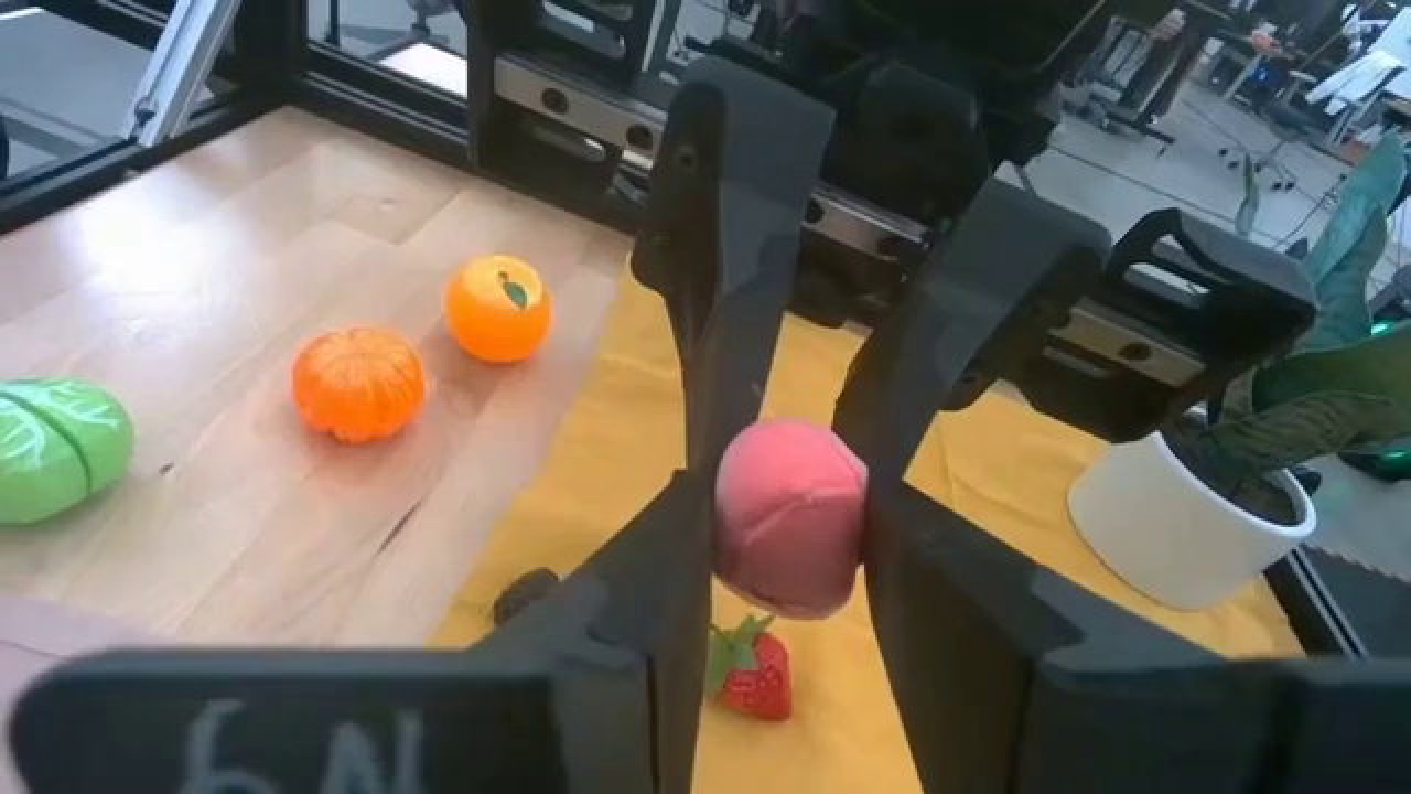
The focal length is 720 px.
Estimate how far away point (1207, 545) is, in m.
0.376
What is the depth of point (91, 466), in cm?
23.6
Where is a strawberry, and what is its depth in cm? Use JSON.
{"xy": [746, 660], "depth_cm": 26.6}
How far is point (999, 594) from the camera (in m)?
0.068
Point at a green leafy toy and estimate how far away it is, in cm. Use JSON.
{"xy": [67, 426], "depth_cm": 23.1}
